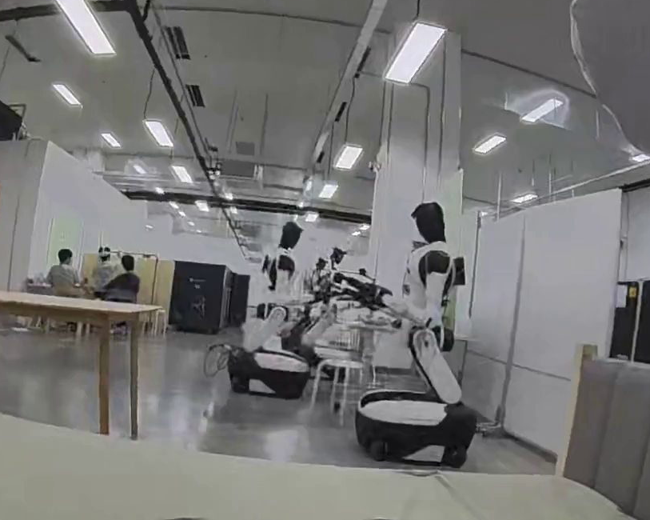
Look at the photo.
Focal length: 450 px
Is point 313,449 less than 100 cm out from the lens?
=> no
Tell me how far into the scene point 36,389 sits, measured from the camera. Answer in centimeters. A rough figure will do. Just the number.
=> 307
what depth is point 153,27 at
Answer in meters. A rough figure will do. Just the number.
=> 4.86
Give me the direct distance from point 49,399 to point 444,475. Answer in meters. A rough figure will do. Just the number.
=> 2.99
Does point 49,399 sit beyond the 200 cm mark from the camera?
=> yes
